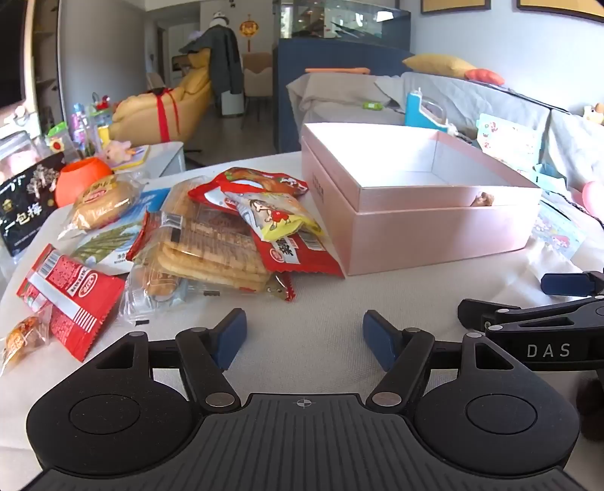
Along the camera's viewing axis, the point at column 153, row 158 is 33.5 inches out.
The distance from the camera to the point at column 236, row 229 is 9.0 inches.
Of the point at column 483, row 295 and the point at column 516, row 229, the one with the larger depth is the point at column 516, row 229.
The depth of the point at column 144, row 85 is 145.4 inches.
